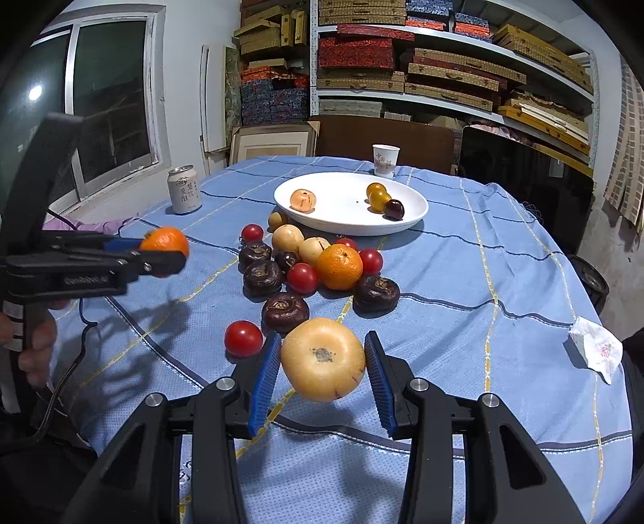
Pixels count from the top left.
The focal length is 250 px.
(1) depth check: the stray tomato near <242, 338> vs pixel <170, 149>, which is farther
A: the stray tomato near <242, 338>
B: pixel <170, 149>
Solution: B
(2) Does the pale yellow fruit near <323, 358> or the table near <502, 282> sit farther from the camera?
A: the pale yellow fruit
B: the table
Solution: B
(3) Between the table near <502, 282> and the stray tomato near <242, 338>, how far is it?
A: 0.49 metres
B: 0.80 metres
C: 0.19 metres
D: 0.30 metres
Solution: D
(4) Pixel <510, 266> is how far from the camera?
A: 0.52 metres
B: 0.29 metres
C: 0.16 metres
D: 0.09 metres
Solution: B
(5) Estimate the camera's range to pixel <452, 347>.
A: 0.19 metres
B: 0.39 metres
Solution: A
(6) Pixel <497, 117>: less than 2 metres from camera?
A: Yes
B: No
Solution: A
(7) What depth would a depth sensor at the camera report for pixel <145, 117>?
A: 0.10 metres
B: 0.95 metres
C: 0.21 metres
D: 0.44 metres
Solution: B
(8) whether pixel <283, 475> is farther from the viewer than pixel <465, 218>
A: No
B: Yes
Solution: A
